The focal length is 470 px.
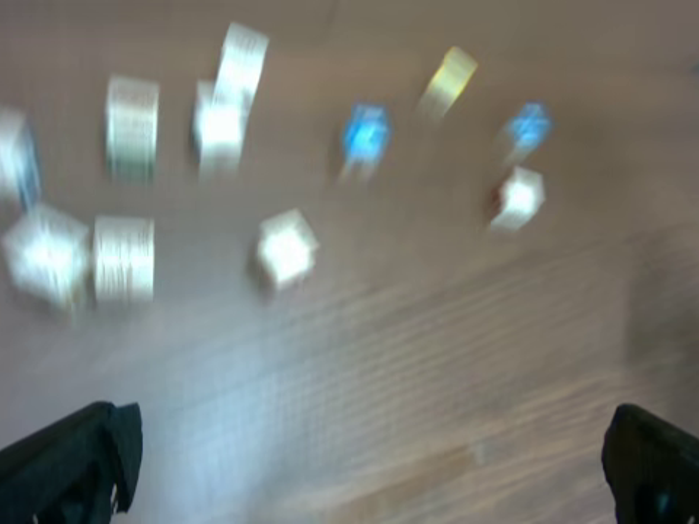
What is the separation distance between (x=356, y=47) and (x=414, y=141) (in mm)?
119

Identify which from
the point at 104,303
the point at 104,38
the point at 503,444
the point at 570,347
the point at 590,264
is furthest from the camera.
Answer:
the point at 590,264

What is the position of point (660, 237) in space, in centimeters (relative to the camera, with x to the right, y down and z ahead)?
(34.5, -2.7, 51.9)

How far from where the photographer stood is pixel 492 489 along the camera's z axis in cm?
32.0

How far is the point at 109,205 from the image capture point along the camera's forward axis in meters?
0.31

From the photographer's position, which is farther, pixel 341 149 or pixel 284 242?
pixel 341 149

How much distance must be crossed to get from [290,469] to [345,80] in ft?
1.11

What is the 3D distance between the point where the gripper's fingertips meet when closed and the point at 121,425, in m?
0.05

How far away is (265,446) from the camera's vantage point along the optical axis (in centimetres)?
28.1

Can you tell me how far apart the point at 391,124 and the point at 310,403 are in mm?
267

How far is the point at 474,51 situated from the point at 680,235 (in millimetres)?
318

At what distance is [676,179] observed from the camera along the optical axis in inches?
23.08

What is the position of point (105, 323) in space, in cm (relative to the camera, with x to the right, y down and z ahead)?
(-14.4, 3.7, 27.9)

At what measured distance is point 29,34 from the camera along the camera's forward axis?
1.132ft

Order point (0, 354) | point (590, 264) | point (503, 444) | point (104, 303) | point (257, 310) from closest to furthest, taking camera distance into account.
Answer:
point (0, 354) → point (104, 303) → point (257, 310) → point (503, 444) → point (590, 264)

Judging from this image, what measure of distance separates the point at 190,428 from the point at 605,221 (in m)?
0.45

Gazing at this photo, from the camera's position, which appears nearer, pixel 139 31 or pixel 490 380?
pixel 490 380

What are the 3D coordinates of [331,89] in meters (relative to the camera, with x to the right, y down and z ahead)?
(-0.017, -0.158, 0.433)

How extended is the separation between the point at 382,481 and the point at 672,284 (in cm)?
38.9

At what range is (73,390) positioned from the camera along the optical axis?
0.26 meters

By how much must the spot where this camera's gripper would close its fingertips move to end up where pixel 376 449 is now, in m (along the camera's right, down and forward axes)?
(0.018, 0.086, 0.208)

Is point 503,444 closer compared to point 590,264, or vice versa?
point 503,444

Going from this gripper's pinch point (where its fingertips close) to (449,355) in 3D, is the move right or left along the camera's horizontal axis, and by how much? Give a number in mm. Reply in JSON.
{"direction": "right", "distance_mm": 75}

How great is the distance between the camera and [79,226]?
0.30 m

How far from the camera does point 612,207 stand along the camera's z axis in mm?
511

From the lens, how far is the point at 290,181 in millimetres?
372

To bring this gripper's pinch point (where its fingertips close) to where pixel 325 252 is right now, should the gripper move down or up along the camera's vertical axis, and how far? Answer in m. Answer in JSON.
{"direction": "up", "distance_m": 0.041}
